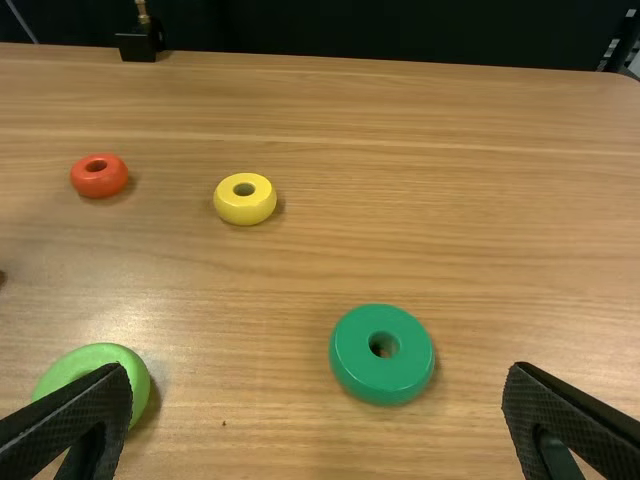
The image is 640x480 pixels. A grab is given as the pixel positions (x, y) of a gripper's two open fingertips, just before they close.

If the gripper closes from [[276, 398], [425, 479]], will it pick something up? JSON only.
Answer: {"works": false, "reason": "misses"}

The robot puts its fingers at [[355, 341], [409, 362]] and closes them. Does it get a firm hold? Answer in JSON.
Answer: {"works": false, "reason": "too_narrow"}

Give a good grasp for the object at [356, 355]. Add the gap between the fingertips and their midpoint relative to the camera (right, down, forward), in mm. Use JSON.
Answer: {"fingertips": [[313, 336], [447, 386]], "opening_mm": 79, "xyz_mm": [37, 67, 220]}

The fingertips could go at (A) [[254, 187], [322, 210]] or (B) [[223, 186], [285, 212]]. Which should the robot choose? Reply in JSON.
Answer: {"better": "B", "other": "finger_hits_object"}

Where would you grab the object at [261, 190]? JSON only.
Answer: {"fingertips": [[202, 209], [289, 201]]}

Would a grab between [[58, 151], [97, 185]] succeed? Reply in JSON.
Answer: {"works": false, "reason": "finger_hits_object"}

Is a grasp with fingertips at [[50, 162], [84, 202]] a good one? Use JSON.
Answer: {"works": false, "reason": "slips"}

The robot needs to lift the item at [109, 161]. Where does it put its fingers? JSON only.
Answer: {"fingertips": [[61, 194], [141, 171]]}

